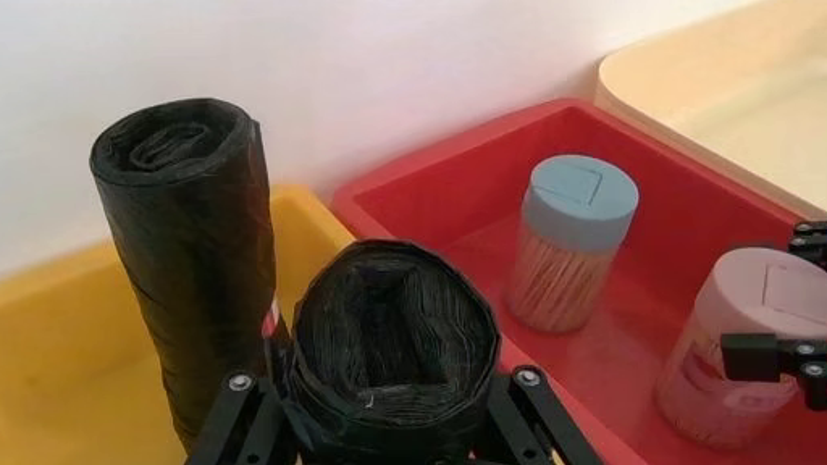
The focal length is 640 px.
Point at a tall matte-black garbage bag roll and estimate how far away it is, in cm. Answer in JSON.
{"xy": [178, 168], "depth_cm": 17.4}
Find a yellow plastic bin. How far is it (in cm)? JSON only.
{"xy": [54, 443], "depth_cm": 27.7}
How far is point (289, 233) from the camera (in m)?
0.32
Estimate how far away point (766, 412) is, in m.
0.26
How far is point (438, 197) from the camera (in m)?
0.37
